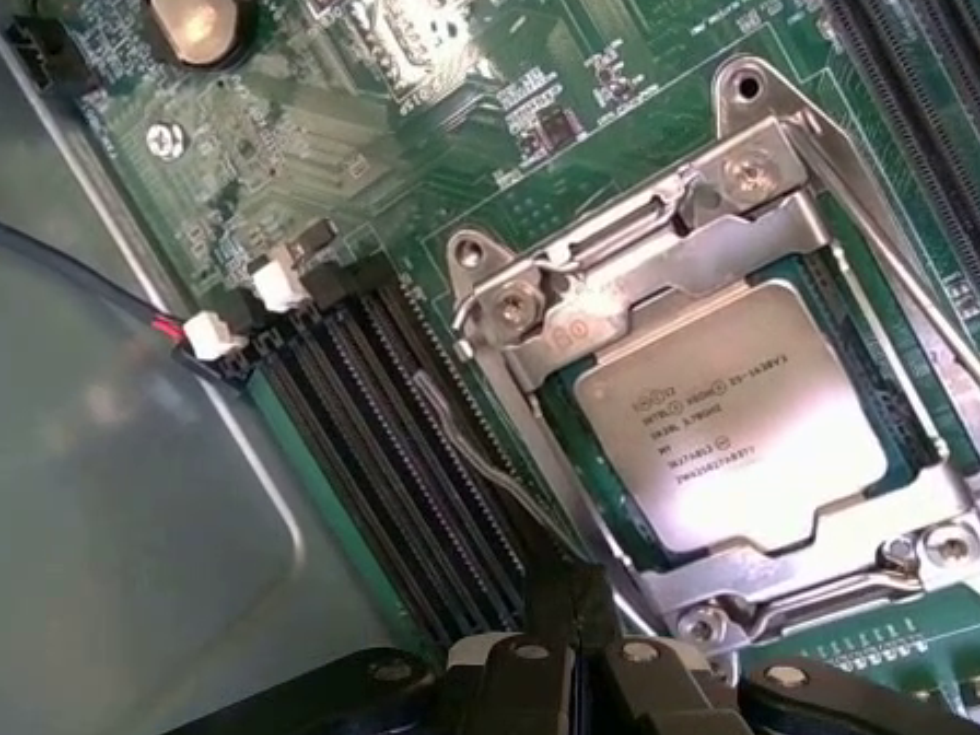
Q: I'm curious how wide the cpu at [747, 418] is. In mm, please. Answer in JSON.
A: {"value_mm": 43}
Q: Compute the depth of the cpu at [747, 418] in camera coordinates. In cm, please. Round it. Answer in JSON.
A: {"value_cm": 15}
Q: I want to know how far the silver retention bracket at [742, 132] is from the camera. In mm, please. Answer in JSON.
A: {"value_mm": 136}
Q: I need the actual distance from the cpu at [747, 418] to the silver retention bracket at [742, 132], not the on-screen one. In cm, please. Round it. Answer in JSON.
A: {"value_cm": 5}
